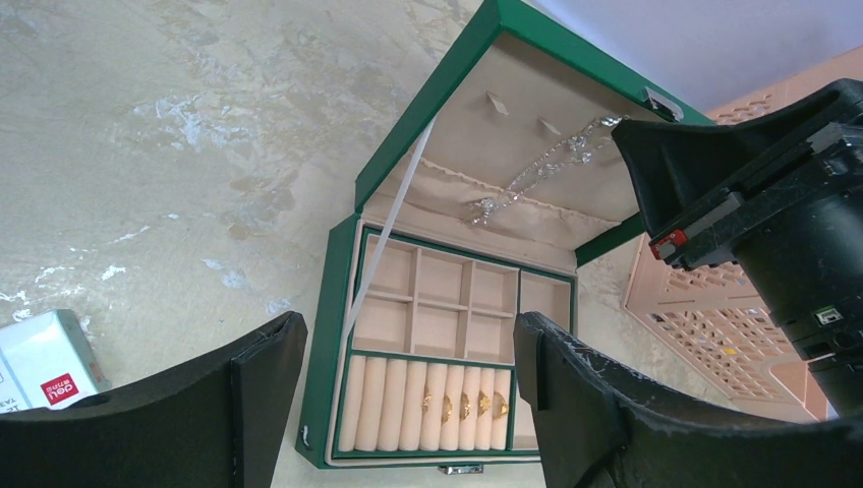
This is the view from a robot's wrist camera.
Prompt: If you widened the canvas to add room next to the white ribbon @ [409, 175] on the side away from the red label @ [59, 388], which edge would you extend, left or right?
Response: right

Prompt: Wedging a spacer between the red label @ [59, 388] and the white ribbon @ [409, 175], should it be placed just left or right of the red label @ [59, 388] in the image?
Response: right

